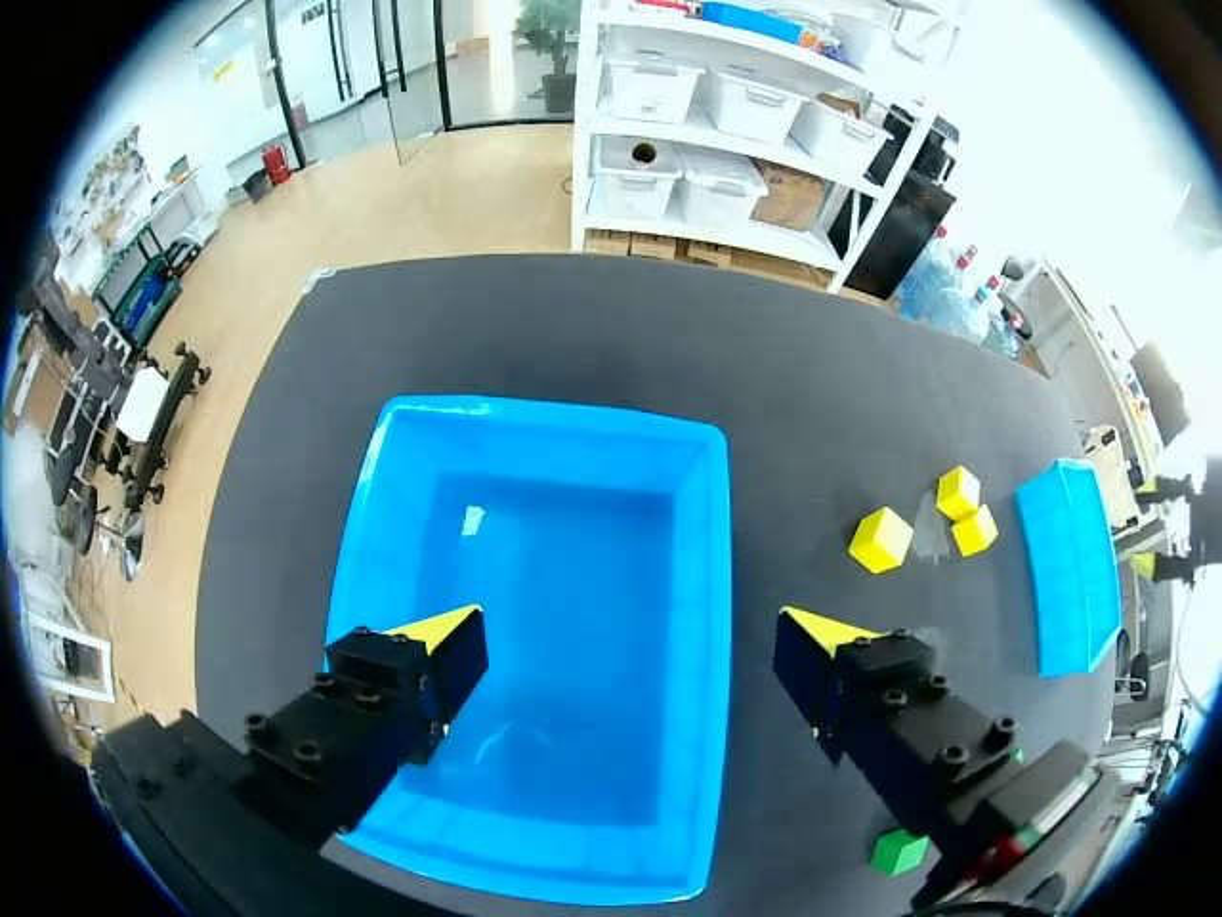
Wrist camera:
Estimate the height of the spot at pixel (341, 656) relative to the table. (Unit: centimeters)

15.1 centimetres

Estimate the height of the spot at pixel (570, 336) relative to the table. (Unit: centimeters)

0.0 centimetres

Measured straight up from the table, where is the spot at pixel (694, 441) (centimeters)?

6.9 centimetres

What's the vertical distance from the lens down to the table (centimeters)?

23.1 centimetres

